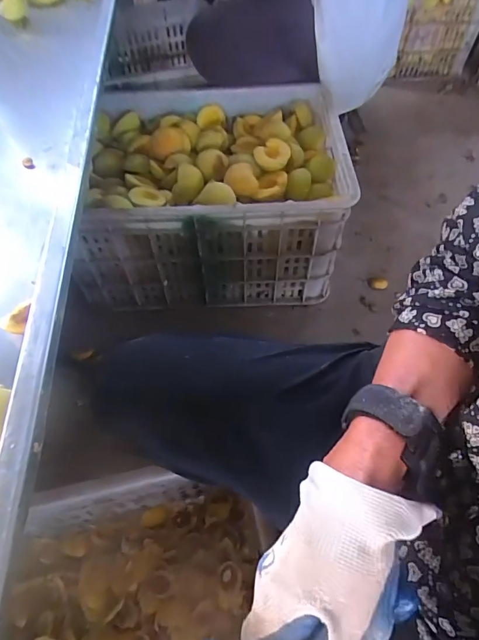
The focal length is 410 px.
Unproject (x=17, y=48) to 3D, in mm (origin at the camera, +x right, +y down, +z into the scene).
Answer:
(-343, -420, 640)

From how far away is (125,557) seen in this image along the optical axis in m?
0.507

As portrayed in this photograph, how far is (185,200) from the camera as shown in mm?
760

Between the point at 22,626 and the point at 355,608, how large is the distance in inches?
19.27

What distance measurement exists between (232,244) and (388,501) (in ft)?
1.941

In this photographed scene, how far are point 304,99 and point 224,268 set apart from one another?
1.503 feet

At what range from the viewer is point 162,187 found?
0.777 m

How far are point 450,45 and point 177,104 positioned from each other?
1326mm

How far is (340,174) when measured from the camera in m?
0.740

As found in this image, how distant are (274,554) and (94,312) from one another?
716 mm

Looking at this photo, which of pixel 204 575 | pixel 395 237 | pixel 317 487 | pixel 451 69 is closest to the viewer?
pixel 317 487

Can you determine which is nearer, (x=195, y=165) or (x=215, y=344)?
(x=215, y=344)

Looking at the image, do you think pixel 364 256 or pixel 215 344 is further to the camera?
pixel 364 256

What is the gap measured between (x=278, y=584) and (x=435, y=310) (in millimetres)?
190

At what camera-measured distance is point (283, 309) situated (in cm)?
91.4

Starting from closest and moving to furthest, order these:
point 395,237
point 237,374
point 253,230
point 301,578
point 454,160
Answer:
1. point 301,578
2. point 237,374
3. point 253,230
4. point 395,237
5. point 454,160

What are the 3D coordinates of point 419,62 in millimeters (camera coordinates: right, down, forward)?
(745, -1064, 1711)

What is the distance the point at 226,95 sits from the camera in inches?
35.78

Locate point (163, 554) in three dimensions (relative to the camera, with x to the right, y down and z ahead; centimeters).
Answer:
(-9.3, 28.6, 50.5)

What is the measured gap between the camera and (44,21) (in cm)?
71.8

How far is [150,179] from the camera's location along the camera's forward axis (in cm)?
78.1

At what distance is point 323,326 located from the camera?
895 millimetres

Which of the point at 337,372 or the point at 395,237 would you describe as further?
the point at 395,237
